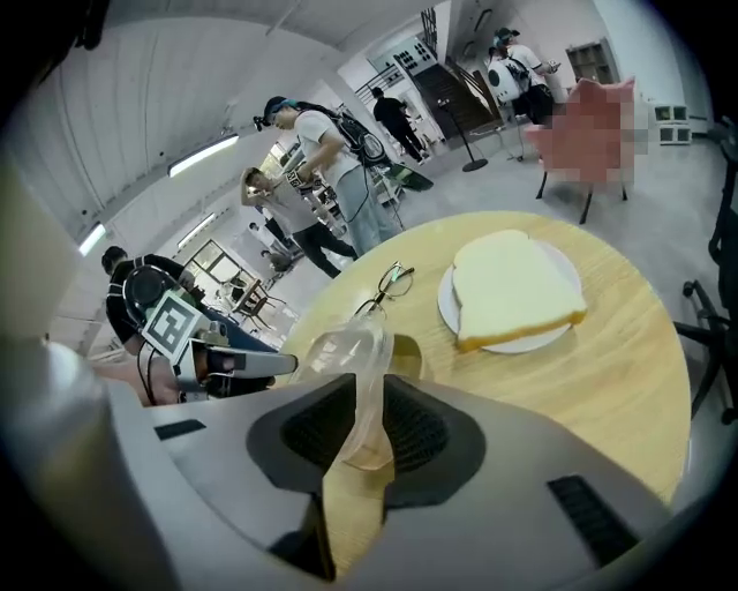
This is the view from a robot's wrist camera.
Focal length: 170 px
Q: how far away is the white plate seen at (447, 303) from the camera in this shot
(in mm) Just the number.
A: 202
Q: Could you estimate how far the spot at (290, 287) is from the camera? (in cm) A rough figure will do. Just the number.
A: 363
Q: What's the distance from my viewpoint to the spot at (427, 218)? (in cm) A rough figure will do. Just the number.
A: 194
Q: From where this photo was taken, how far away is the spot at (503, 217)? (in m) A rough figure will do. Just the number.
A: 0.24
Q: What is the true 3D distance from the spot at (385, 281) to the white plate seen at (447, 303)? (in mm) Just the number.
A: 136
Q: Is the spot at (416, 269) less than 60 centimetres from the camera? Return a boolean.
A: true
